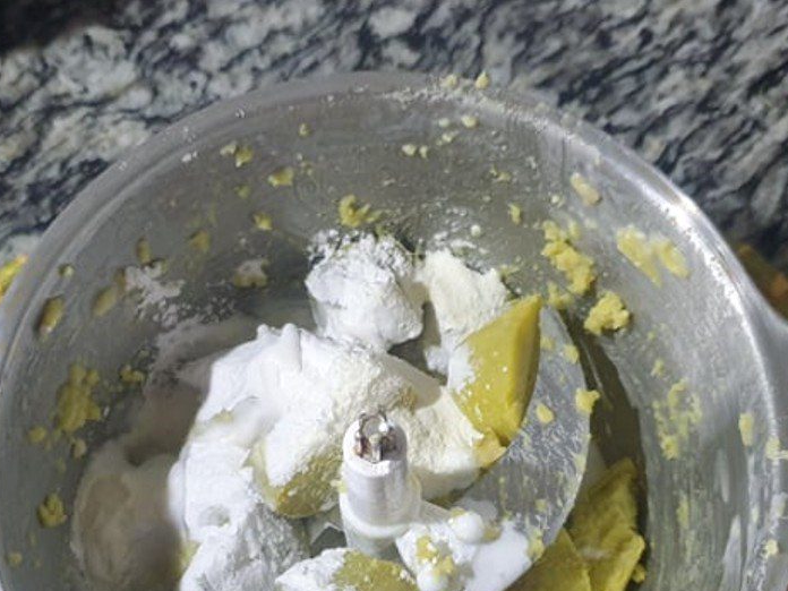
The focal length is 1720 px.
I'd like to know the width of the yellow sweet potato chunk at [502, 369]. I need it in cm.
About 2.1 cm, judging by the image.
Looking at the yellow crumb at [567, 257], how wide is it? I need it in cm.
About 0.8 cm across.
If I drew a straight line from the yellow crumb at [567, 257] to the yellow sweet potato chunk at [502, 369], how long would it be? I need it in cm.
My estimate is 3.5 cm.
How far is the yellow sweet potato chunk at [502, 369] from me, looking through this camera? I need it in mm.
It's roughly 425 mm from the lens.
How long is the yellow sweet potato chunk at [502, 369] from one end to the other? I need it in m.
Somewhere around 0.035 m.
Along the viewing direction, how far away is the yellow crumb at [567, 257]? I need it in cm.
Around 43.4 cm.
